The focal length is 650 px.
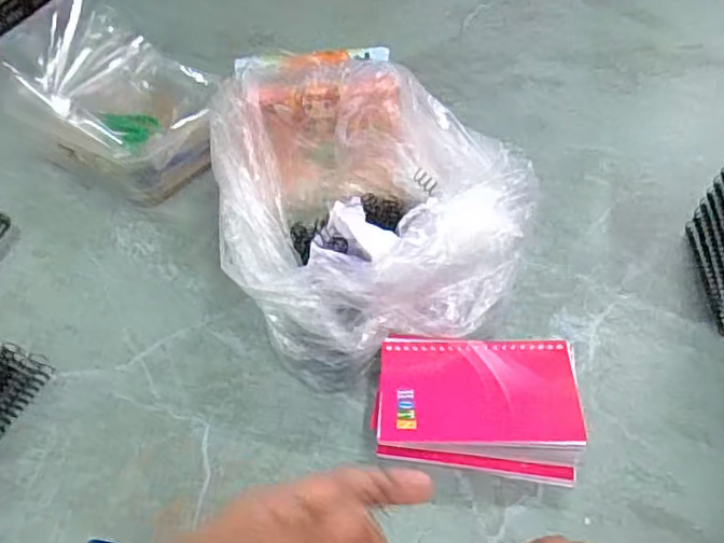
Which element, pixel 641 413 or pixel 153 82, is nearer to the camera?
pixel 641 413

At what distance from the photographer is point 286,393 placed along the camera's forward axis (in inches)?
19.41

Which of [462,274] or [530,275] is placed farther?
[530,275]

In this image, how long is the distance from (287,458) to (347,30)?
2.228 ft

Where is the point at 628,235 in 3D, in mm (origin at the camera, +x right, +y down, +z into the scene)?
(242, -33, 591)

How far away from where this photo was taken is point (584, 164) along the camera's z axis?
67.2cm

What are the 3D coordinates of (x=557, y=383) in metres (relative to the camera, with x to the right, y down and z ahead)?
(0.132, 0.075, 0.441)

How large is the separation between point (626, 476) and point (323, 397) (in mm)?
215

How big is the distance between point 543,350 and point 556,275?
4.59 inches

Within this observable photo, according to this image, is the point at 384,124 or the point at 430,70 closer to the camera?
the point at 384,124

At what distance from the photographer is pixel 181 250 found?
618 mm

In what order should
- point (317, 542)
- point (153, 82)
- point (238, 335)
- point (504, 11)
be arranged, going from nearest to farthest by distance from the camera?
1. point (317, 542)
2. point (238, 335)
3. point (153, 82)
4. point (504, 11)

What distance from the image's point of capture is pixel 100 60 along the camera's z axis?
0.74m

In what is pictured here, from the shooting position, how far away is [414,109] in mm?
574

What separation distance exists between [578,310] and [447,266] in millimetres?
143

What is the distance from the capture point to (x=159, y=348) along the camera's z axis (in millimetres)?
536

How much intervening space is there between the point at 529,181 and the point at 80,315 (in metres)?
0.40

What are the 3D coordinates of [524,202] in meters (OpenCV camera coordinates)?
(0.126, -0.054, 0.505)

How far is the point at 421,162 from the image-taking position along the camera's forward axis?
57.8 cm

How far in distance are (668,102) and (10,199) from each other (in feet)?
2.40

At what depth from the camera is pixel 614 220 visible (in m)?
0.61

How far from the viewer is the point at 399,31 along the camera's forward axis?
0.93 m

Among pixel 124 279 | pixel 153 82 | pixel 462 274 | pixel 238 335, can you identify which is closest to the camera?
pixel 462 274
